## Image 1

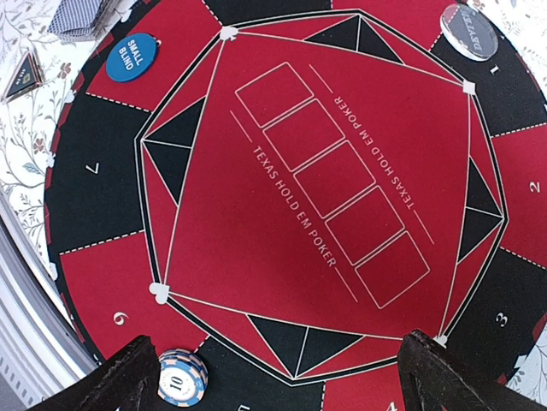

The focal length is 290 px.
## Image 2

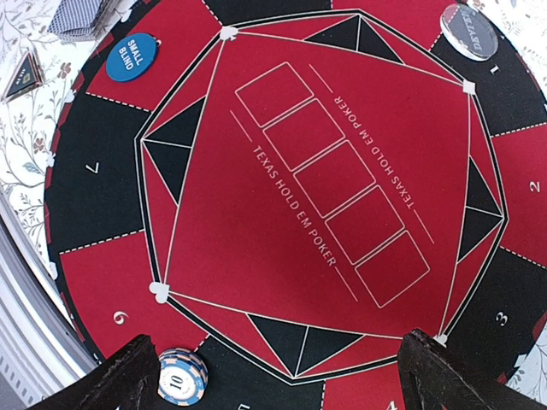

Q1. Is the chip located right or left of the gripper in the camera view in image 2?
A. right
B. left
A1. B. left

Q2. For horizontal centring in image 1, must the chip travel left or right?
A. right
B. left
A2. A. right

